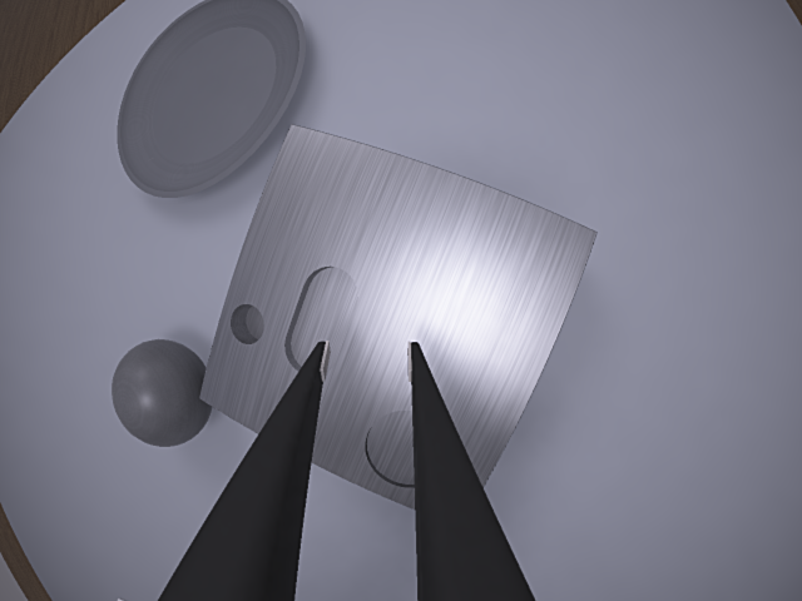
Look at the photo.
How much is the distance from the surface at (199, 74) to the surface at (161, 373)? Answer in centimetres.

21

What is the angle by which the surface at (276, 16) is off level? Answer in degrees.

32

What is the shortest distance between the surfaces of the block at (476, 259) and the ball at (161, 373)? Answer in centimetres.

1

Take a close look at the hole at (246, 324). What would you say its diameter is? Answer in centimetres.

2

